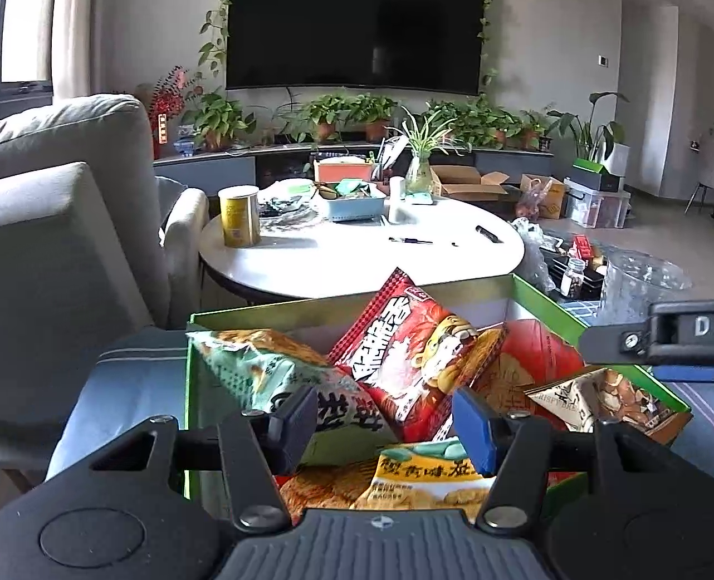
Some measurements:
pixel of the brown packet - (605, 398)
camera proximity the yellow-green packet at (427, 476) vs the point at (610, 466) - The point at (610, 466)
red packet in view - Yes
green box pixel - (327, 308)
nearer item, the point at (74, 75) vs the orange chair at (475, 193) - No orange chair in this image
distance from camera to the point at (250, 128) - 7 ft
